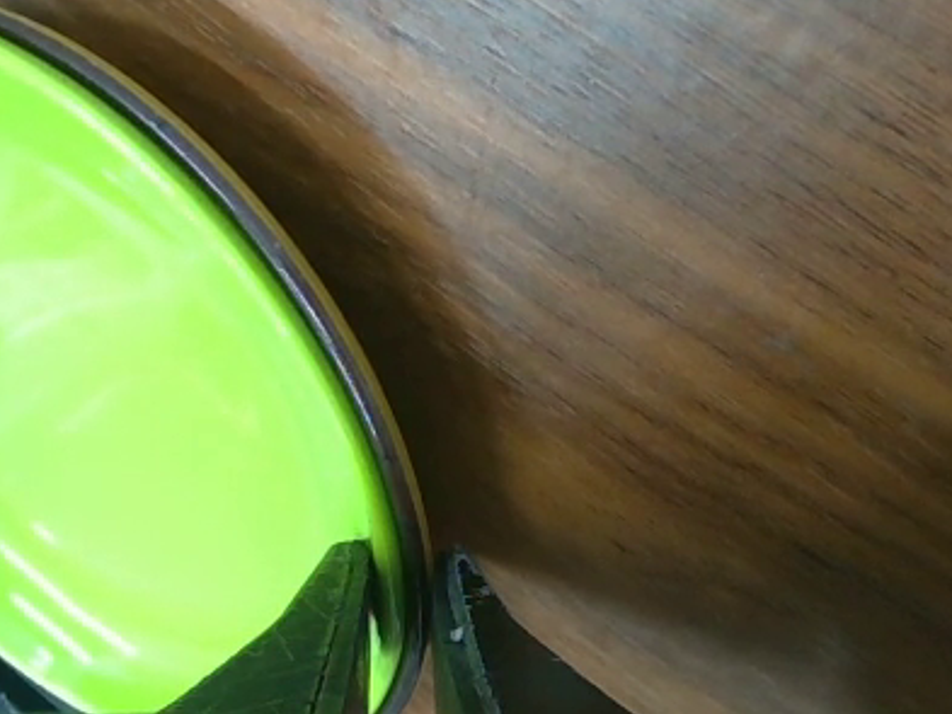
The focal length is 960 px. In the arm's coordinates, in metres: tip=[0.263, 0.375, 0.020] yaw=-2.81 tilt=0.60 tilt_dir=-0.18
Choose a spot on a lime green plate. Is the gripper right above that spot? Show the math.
Lime green plate: at (61, 366)
Where the gripper would land: (437, 525)
Gap right in the image ≈ -0.075 m
Gap up in the image ≈ 0.012 m
Image right, in the arm's axes = (cos(yaw), sin(yaw)) = (cos(-2.81), sin(-2.81)) = (-0.946, -0.326)
Image up, in the arm's axes = (-sin(yaw), cos(yaw)) = (0.326, -0.946)
Move = gap right × image right + gap up × image up = -0.075 × (-0.946, -0.326) + 0.012 × (0.326, -0.946) = (0.075, 0.013) m
Target = tip + move = (0.263, 0.375) + (0.075, 0.013) = (0.338, 0.388) m
Length of the move = √(0.075² + 0.013²) = 0.076 m
Lined up (within 0.02 m)? 0.076 ≥ 0.02, so no
